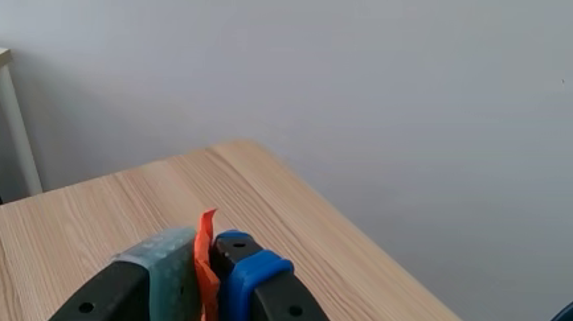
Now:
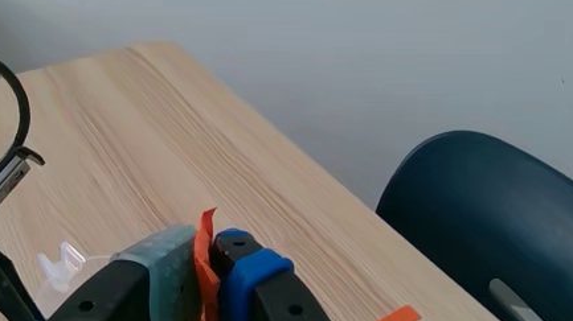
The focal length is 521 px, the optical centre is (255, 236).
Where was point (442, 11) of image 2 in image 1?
[557, 108]
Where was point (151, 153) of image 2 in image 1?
hidden
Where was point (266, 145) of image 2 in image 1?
[383, 283]
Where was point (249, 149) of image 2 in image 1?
[363, 288]
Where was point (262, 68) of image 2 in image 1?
[341, 159]
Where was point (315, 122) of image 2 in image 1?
[397, 217]
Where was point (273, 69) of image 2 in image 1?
[353, 161]
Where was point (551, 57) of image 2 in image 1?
out of view
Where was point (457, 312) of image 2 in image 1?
out of view
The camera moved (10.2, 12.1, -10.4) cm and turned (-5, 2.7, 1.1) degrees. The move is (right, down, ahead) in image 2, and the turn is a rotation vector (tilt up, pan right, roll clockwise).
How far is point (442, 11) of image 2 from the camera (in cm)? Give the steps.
In image 1: (557, 108)
Lens distortion: small
Corrected for the turn = (557, 108) rotated by (5, -2.7, -1.1) degrees = (529, 57)
Parallax in x = 529 - 442 = 87 px
Pixels from centre = 529 - 255 = 274 px
Depth = (focal length * move right - pixels from centre * move ahead) / parallax = (521 * 10.2 - 274 * (-10.4)) / 87 = (5314.2 - (-2849.6)) / 87 = 8163.8 / 87 = 93.8 cm
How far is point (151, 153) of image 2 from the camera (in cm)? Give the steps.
In image 1: hidden, so can't triangulate
Estimated depth ~ 68.0 cm
